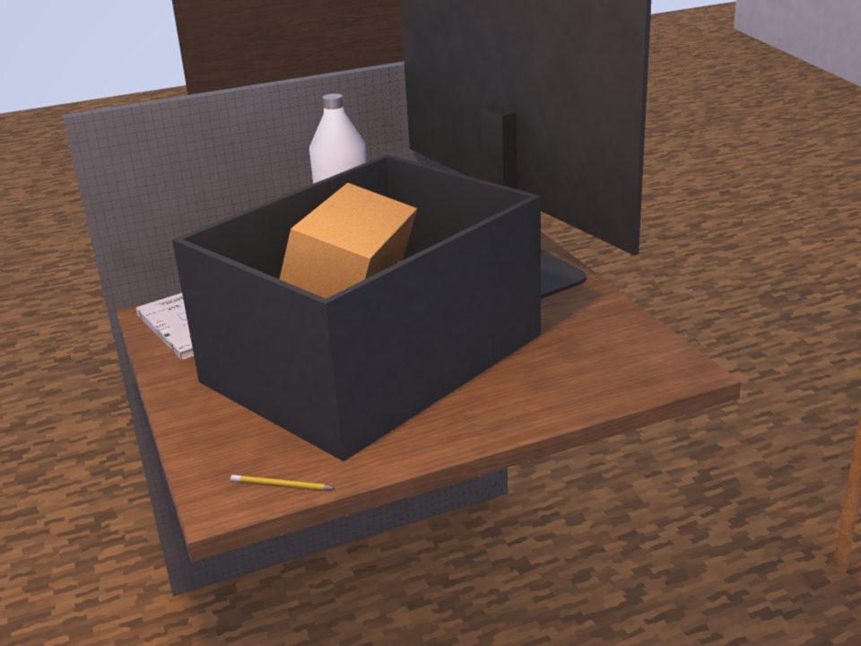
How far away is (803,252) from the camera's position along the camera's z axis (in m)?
3.383

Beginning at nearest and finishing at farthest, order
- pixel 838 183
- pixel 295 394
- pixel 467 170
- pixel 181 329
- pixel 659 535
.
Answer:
pixel 295 394 → pixel 181 329 → pixel 467 170 → pixel 659 535 → pixel 838 183

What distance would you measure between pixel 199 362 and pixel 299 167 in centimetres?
52.1

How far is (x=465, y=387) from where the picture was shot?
1.401m

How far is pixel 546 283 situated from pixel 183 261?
0.590m

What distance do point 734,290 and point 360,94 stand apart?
1761 millimetres

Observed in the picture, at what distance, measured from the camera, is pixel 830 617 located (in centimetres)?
197.0

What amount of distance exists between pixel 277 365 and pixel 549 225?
251.2cm

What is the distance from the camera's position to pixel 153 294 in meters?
1.814

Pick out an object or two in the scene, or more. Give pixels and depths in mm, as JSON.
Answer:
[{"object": "box", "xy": [346, 240], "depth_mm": 1287}]

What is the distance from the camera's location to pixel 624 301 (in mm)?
1594

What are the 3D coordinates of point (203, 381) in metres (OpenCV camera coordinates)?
(-0.319, 0.083, 1.439)

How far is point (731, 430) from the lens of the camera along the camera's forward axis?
252.6 cm

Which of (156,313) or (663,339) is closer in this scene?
(663,339)

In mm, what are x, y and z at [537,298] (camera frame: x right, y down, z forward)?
(155, -36, 1481)

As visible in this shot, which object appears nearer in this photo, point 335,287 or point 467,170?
point 335,287

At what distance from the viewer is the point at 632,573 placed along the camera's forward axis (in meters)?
2.103

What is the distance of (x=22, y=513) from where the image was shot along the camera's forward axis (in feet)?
7.814
